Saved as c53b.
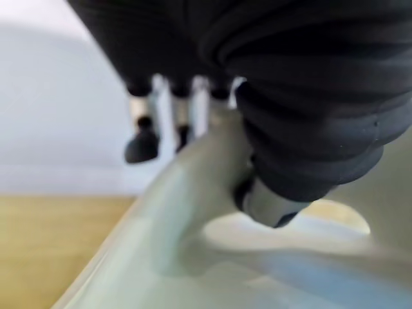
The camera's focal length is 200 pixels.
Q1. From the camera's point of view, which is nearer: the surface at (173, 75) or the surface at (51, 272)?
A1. The surface at (173, 75)

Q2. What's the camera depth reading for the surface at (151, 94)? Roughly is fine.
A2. Roughly 0.12 metres

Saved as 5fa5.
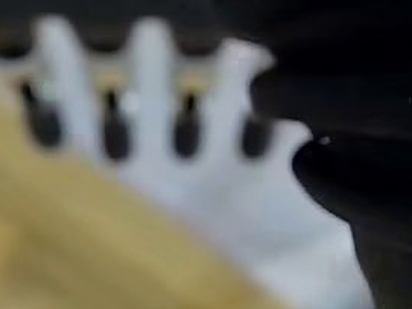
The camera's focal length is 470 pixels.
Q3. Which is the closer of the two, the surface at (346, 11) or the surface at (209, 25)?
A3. The surface at (346, 11)

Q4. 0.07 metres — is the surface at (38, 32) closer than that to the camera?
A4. No

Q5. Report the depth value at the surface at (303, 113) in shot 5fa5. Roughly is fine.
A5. Roughly 0.07 metres

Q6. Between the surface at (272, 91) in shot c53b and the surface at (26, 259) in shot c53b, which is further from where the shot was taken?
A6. The surface at (26, 259) in shot c53b

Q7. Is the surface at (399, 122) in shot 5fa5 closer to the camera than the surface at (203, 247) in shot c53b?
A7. Yes

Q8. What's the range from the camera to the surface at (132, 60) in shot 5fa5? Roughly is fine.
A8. Roughly 0.13 metres

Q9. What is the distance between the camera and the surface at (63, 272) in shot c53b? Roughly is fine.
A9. Roughly 0.17 metres

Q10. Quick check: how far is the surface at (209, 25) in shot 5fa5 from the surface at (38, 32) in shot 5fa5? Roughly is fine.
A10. Roughly 0.04 metres

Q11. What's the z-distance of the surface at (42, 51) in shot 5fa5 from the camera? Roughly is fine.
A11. Roughly 0.12 metres

